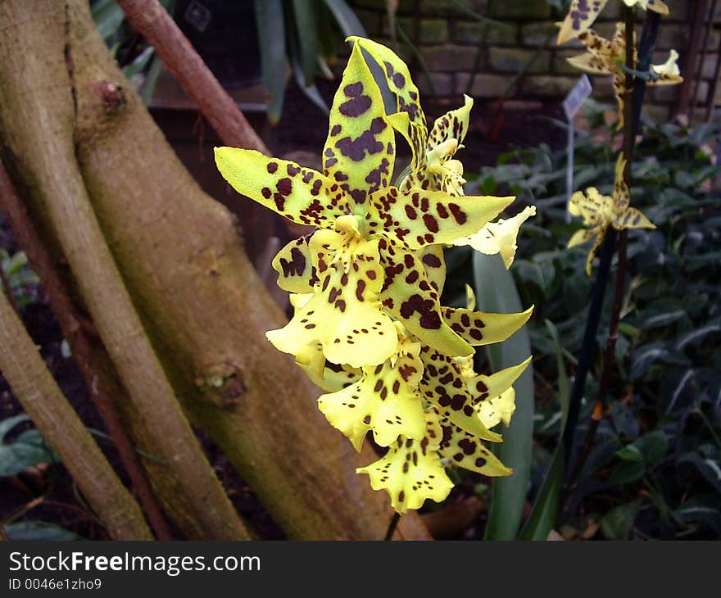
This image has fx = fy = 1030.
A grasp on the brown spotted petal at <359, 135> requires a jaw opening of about 2.3 centimeters.
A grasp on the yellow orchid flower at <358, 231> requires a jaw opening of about 11.1 centimeters.
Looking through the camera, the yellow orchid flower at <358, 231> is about 35.9 centimeters away.
